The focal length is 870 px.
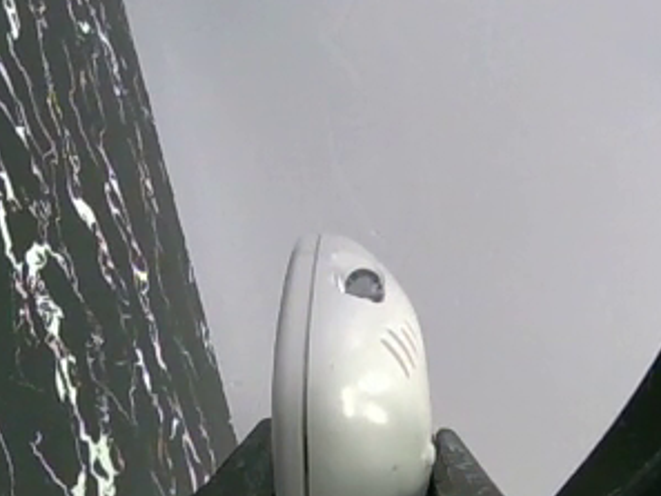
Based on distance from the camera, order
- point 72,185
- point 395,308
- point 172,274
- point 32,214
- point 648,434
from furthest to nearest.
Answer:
1. point 172,274
2. point 72,185
3. point 32,214
4. point 648,434
5. point 395,308

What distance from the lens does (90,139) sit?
57.6 centimetres

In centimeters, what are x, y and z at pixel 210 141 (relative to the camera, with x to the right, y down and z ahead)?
(-10.4, -9.1, 77.3)

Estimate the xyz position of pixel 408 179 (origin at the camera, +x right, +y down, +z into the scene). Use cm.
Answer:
(6.7, -5.8, 75.4)

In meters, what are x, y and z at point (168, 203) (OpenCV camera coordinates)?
(-0.128, -0.034, 0.701)

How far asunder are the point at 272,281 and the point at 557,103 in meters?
0.287

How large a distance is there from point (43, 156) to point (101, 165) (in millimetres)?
82

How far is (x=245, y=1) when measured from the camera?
0.765 meters

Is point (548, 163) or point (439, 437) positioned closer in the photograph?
point (439, 437)

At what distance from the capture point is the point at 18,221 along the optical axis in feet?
1.501

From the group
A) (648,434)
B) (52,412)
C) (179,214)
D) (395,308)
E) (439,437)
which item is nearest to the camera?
(395,308)

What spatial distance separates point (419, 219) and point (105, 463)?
37.0 cm

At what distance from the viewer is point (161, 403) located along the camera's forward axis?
0.579m

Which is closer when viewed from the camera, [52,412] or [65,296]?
[52,412]

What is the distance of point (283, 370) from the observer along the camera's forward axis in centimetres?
10.5

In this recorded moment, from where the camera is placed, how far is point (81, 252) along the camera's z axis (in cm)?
52.0

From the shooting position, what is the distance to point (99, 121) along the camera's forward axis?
601mm

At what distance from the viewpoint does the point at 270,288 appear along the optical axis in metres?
0.775

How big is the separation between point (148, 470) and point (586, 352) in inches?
15.63

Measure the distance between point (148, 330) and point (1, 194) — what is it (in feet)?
0.562

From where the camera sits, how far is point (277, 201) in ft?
2.526

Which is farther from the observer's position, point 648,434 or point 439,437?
point 648,434

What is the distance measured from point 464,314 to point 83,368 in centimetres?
37.0
